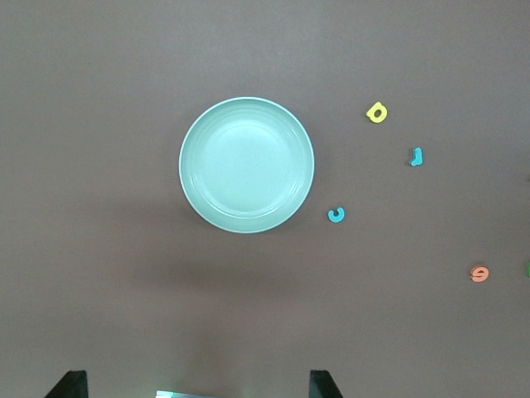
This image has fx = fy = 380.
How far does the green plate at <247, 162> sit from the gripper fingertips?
43.6 centimeters
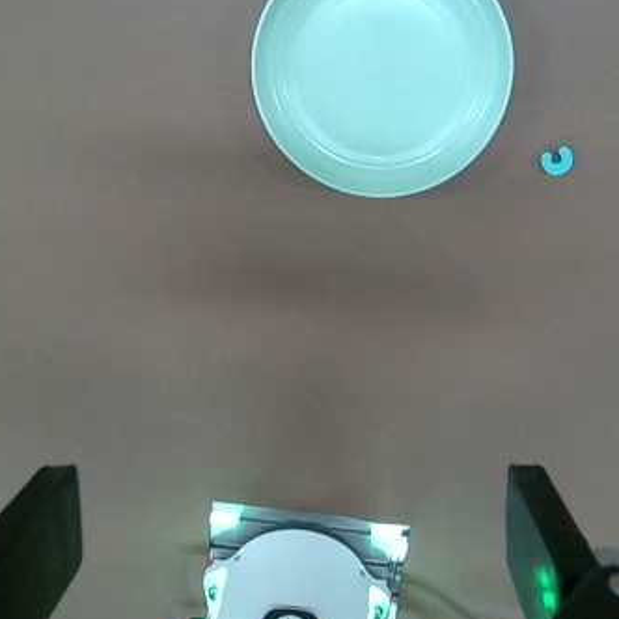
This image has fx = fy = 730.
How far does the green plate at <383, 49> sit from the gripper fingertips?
43.6 centimeters
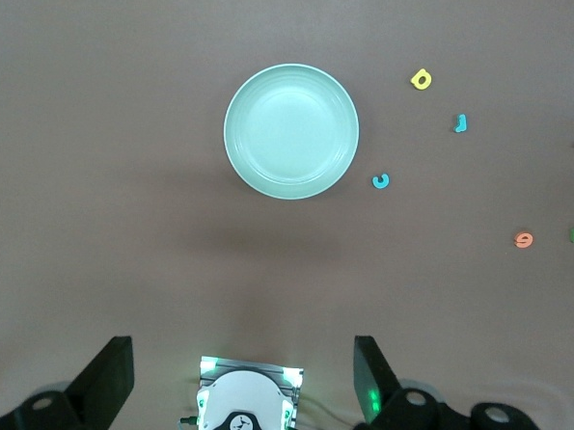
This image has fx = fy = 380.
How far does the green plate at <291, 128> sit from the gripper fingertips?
43.6 centimeters
